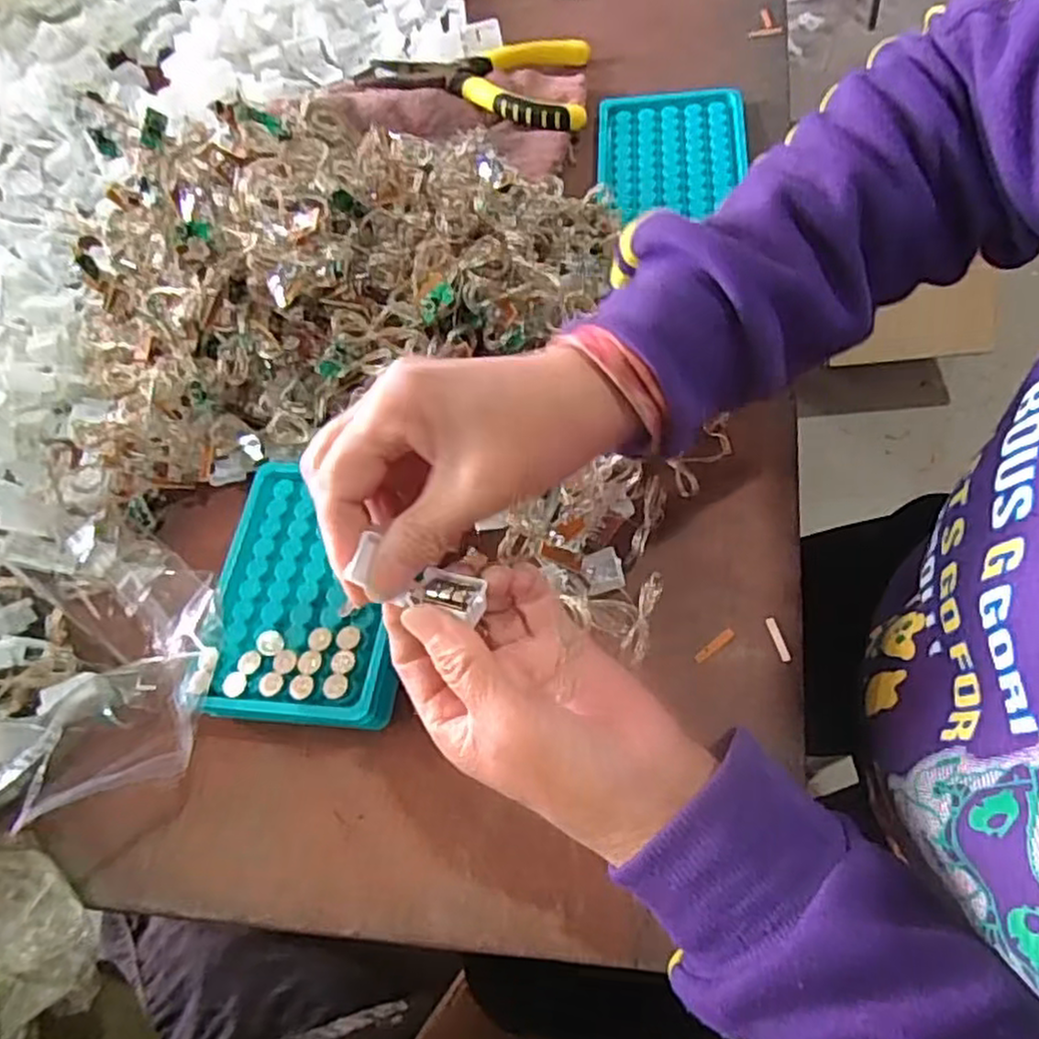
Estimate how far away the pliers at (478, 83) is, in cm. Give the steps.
Opposite edges: (353, 79), (590, 51)
Physical span across the line of sight ≈ 17.0 cm
Apparent span = sqrt((590 - 353)^2 + (79 - 51)^2) = 239 px
Focal length ≈ 730 px
Distance from the camera = focal length * physical span / apparent span = 730 * 17.0 / 239 = 51.9 cm
